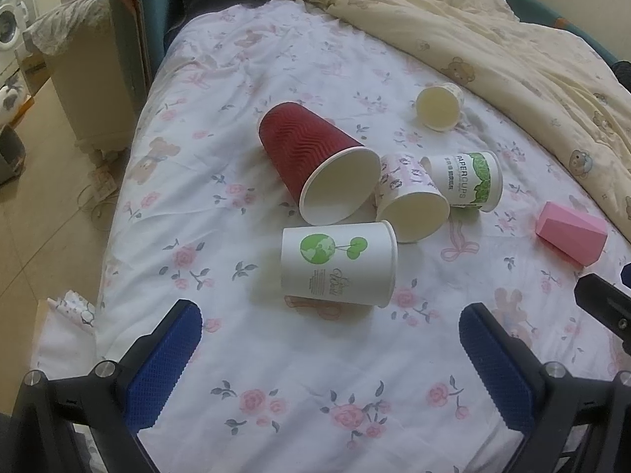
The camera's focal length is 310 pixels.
The distance between the lens and the red ribbed cup near (x=328, y=172) is 246mm.
In the real world, the longest dimension of the small cup near (x=348, y=264) is about 81mm.
Edge to edge, the small cup near (x=348, y=264) spans 57mm.
The camera sees the small cup near (x=348, y=264) at a depth of 211mm.
The estimated distance from the red ribbed cup near (x=328, y=172) to the small cup near (x=348, y=264) is 79mm.
